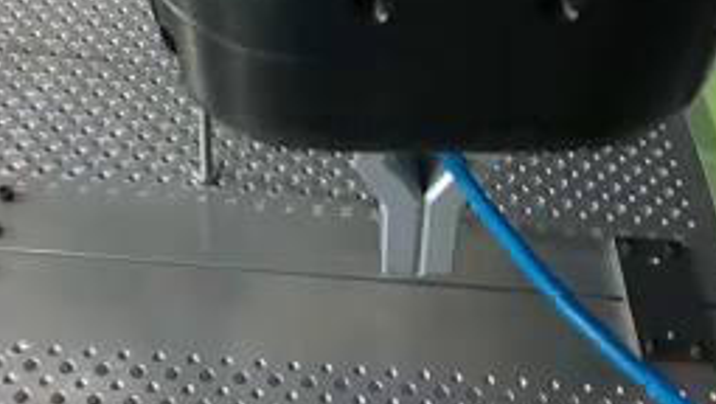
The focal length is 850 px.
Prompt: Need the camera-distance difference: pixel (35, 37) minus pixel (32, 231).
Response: 4.7 in.

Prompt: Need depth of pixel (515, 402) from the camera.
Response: 20.1 in.

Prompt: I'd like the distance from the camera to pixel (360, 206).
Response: 23.6 in.

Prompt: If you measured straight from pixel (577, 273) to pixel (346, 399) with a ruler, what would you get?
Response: 7.4 in.

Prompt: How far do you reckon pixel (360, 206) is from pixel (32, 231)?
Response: 8.6 in.

